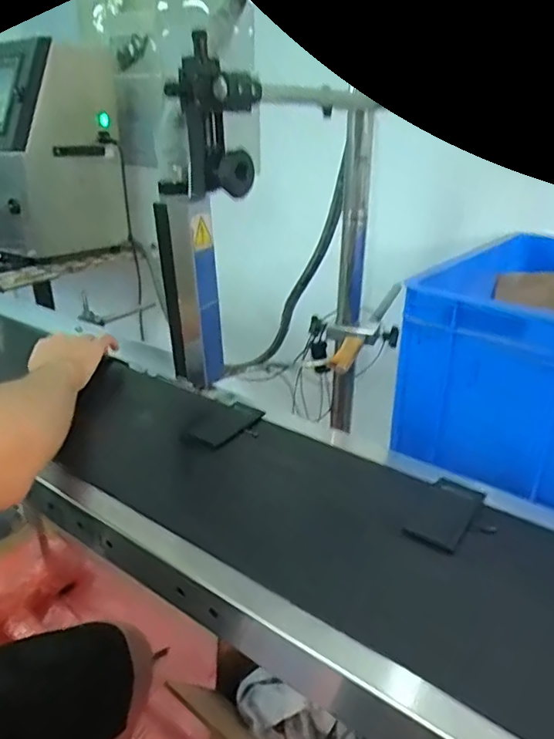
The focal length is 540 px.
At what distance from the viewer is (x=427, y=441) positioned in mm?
716

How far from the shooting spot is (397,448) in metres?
0.75

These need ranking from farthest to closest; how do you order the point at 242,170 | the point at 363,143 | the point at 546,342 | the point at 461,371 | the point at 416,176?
1. the point at 416,176
2. the point at 363,143
3. the point at 461,371
4. the point at 546,342
5. the point at 242,170

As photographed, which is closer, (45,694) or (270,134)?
(45,694)

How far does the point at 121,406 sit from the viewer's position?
0.71m

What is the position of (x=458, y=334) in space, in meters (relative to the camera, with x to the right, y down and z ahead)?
(0.213, -0.041, 0.631)

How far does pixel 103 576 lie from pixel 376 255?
3.419 ft

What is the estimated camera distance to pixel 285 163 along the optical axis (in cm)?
141.9

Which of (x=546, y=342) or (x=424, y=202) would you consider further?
(x=424, y=202)

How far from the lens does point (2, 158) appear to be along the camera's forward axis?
1613 mm

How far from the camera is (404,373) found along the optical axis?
0.70 m

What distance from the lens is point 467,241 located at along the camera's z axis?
3.412ft

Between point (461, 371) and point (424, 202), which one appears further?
point (424, 202)

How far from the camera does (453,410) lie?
67.3 centimetres

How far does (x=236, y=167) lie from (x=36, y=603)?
1188 millimetres

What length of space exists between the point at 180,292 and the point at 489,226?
2.298 ft

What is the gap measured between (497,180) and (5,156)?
4.586 feet

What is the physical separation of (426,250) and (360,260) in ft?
0.82

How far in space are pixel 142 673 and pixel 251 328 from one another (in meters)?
1.05

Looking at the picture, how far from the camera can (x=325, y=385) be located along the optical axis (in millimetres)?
948

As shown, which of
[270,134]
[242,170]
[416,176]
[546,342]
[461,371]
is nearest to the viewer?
[242,170]

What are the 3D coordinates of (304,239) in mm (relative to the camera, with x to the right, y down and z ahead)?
(80, -380, 1573)

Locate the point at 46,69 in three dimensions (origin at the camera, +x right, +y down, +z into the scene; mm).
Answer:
(-628, -818, 1469)
